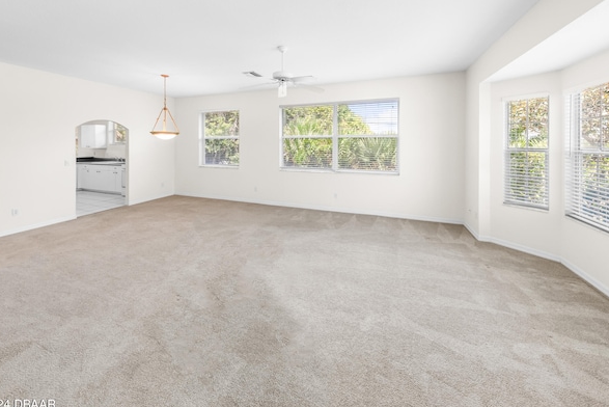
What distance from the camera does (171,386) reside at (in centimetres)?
178

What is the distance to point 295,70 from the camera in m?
5.44

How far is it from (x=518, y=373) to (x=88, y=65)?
21.5 ft

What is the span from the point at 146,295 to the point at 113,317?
0.40 m

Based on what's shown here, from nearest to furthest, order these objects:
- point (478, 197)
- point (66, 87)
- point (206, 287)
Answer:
point (206, 287), point (478, 197), point (66, 87)

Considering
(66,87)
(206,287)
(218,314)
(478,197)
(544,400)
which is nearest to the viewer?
(544,400)

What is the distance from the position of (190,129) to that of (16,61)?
12.5 ft

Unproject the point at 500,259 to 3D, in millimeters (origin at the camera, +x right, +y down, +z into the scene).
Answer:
(2406, 681, 3933)

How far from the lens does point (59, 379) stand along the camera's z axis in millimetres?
1821

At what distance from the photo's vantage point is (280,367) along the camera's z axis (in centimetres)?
195

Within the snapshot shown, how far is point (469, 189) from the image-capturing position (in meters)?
5.41

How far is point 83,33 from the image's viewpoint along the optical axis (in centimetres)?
374

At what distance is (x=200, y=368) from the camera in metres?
1.94

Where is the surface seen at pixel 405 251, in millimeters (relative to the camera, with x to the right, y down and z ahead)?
(1335, 639, 4249)

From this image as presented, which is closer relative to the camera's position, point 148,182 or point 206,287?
point 206,287

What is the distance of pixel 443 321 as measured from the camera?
249cm

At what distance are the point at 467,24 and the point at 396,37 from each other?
779 mm

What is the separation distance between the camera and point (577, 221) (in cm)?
351

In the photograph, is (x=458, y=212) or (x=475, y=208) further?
(x=458, y=212)

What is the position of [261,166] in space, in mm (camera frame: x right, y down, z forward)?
(-1011, -876, 7606)

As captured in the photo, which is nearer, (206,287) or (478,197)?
(206,287)

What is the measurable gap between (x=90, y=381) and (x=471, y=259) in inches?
154

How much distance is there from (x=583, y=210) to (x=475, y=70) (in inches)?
101
